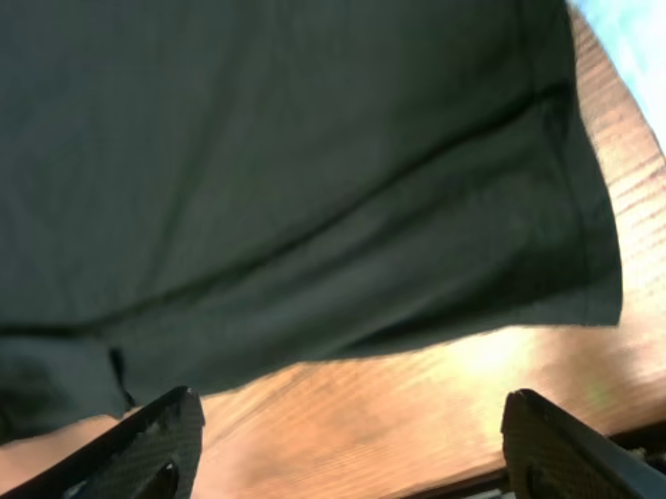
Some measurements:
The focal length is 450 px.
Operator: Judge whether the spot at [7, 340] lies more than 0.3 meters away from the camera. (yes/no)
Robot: Yes
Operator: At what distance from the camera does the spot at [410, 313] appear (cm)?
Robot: 32.6 centimeters
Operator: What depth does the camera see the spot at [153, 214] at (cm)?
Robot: 32.8 centimeters
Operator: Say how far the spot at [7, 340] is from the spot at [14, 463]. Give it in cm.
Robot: 25.7 centimeters
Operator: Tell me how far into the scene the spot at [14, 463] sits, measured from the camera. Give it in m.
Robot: 0.593 meters
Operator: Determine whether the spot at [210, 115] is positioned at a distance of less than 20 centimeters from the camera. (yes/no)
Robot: No
